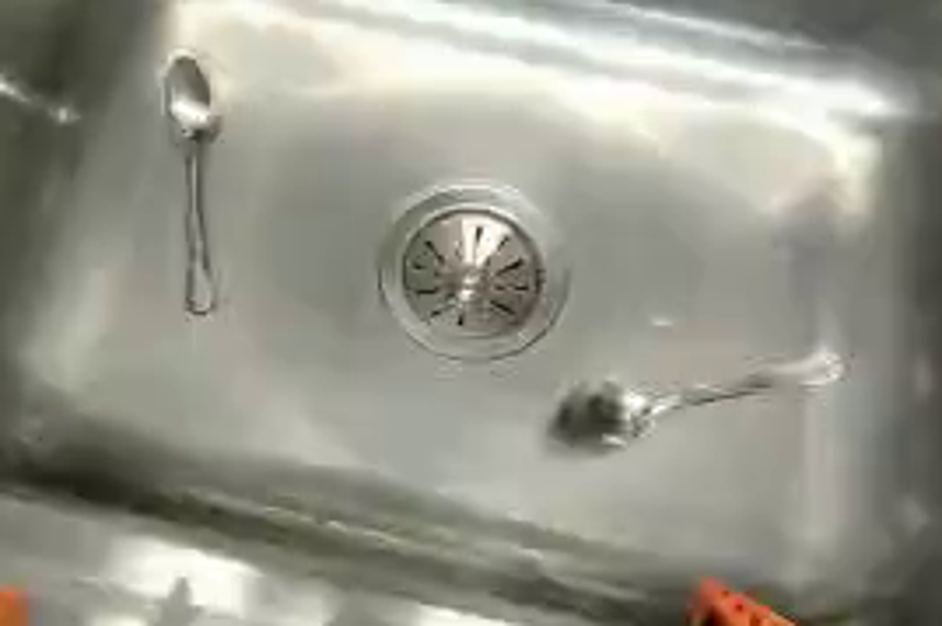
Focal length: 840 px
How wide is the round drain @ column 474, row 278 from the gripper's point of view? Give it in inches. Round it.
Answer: 4 in
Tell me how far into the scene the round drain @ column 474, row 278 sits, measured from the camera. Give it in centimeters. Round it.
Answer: About 50 cm from the camera.
